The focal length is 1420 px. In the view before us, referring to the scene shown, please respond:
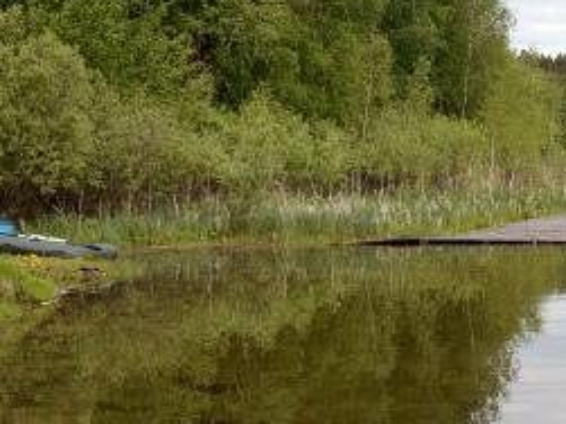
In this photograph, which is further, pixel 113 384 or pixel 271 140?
pixel 271 140

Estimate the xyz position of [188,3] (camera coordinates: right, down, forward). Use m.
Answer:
(-4.27, -9.39, 63.89)

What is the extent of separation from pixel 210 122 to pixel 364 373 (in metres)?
36.9

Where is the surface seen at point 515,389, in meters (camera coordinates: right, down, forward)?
(3.04, 2.31, 18.65)

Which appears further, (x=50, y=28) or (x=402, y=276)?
(x=50, y=28)

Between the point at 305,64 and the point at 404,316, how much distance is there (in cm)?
4420

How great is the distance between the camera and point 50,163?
41173 millimetres

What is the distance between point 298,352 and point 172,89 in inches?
1357

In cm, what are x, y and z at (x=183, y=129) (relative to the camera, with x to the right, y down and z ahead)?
(-363, -301, 5192)

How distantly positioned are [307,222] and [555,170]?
35.7 m

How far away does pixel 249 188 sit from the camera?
170 feet

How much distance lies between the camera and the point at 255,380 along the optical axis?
19582mm

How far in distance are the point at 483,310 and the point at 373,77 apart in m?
46.8

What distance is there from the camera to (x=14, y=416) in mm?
17099

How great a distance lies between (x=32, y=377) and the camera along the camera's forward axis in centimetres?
1984

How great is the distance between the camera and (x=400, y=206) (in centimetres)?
5126

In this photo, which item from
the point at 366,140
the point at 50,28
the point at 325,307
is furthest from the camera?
the point at 366,140

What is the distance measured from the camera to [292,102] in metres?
67.3

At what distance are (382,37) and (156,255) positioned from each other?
3791cm

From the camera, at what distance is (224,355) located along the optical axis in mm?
22102

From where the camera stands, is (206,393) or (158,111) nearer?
(206,393)

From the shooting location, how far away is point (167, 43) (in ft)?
184

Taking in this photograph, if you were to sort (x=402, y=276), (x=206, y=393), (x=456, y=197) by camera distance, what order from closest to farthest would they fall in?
1. (x=206, y=393)
2. (x=402, y=276)
3. (x=456, y=197)
